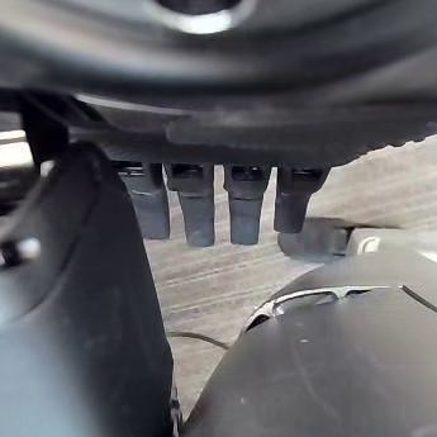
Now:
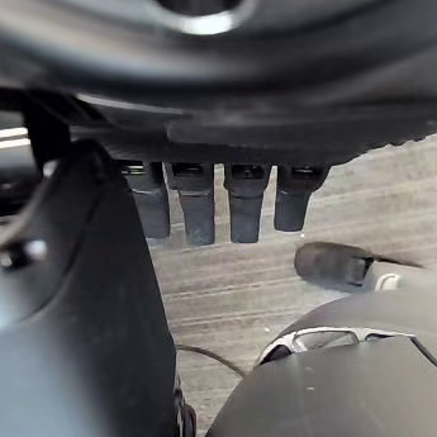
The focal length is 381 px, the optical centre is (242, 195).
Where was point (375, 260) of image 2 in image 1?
[356, 228]
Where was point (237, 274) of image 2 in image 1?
[222, 256]
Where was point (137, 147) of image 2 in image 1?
on the gripper
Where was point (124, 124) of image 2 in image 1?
on the gripper
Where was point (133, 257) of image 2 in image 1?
on the gripper
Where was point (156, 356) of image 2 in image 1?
on the gripper
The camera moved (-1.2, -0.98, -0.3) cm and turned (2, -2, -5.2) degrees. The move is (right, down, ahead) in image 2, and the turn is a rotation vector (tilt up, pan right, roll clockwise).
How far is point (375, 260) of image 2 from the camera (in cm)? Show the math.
Match in image 1: (356, 228)
Lens distortion: small
Without the rotation = (356, 228) rotated by (-2, 2, 5.2) degrees = (367, 253)
Shift in x = 367 − 375 = -8 px, too small to triangulate
Estimated depth ≈ 54.6 cm
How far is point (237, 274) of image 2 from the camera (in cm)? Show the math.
Match in image 1: (222, 256)
Lens distortion: small
Without the rotation = (222, 256) rotated by (-2, 2, 5.2) degrees = (229, 268)
Shift in x = 229 − 237 = -8 px, too small to triangulate
Estimated depth ≈ 60.2 cm
